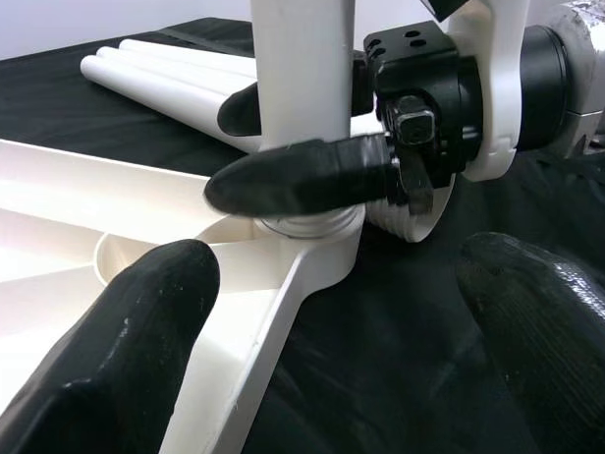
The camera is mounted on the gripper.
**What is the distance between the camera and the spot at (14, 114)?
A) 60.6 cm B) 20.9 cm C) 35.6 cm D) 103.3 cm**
C)

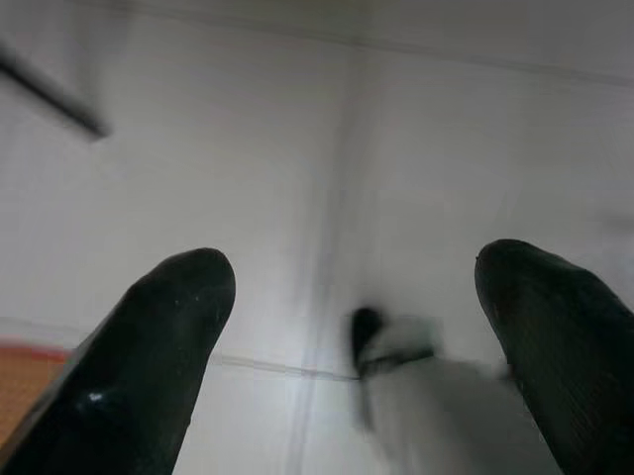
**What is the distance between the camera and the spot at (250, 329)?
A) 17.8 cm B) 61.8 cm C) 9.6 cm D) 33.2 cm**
B)

